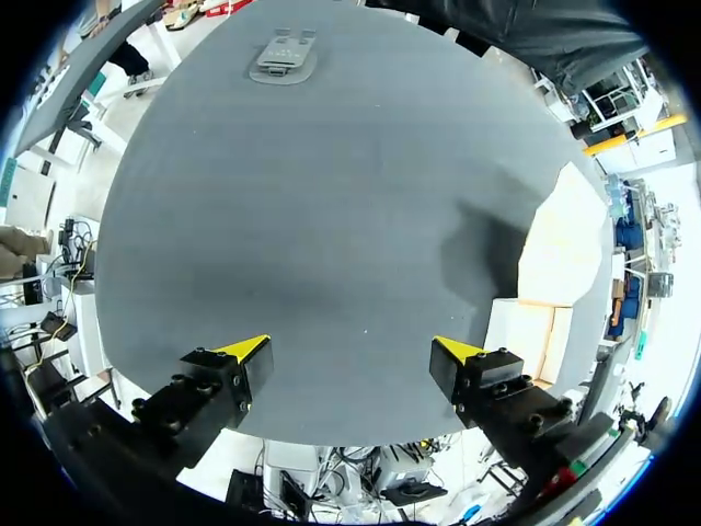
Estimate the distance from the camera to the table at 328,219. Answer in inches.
Around 8.5 inches.
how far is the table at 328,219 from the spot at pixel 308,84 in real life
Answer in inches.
Around 6.8 inches.
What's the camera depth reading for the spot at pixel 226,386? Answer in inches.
Around 2.4 inches.
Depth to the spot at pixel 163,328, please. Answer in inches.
Around 7.0 inches.
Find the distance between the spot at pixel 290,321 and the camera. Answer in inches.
Around 8.1 inches.
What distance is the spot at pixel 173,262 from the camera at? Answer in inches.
Around 7.2 inches.
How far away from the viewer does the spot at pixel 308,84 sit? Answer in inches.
Around 8.5 inches.
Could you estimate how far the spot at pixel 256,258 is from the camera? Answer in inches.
Around 7.9 inches.
